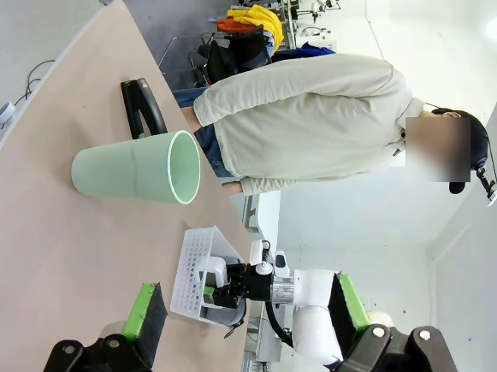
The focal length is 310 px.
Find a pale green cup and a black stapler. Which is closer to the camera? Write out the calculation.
Pale green cup: at (151, 168), depth ≈ 32.7 cm
Black stapler: at (139, 97), depth ≈ 47.9 cm
Comparison: 32.7 < 47.9
Closer: pale green cup
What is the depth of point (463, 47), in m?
3.62
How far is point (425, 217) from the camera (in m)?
3.20
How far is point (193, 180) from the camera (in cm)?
40.0
